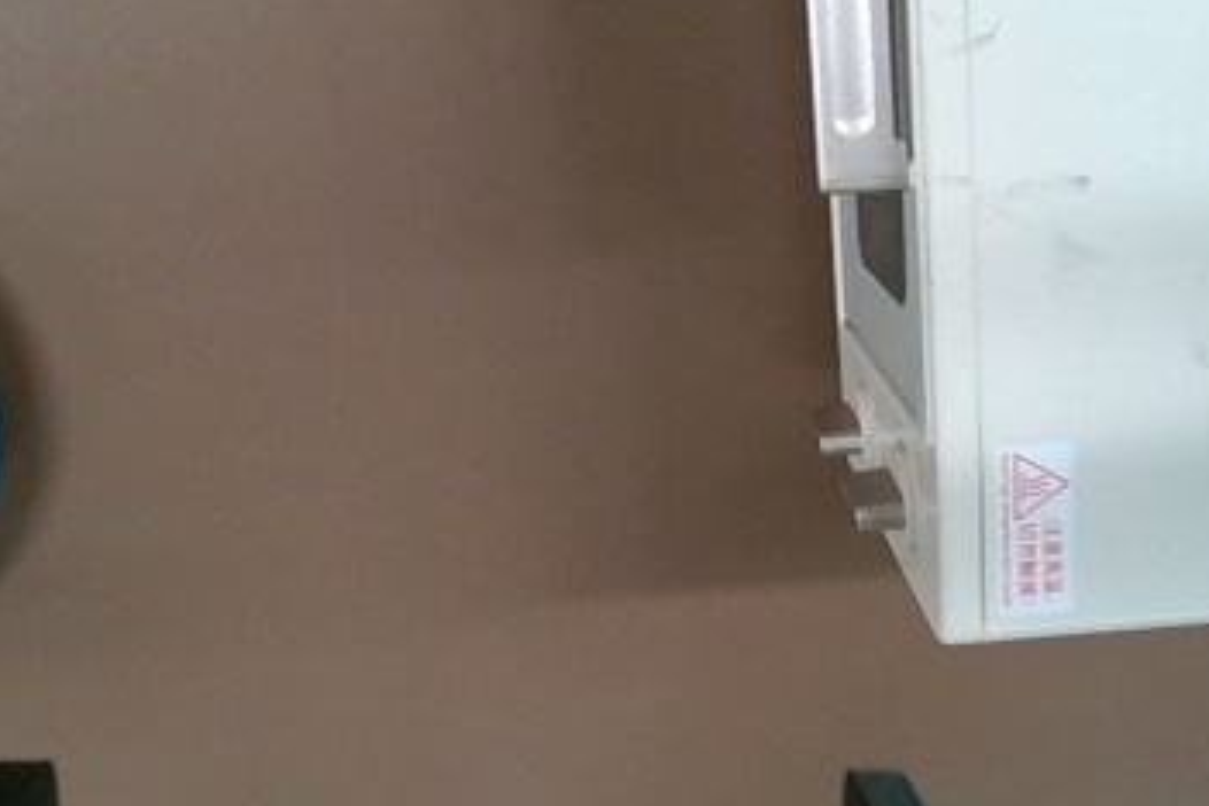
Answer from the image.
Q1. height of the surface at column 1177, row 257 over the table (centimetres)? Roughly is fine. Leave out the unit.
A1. 20

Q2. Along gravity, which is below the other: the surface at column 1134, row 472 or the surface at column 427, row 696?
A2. surface at column 427, row 696

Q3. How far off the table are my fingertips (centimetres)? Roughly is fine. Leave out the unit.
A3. 43

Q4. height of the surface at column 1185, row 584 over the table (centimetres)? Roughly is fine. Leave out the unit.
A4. 20

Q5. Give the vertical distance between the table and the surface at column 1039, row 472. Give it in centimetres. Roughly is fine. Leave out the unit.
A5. 20

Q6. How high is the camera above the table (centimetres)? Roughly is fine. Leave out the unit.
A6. 57

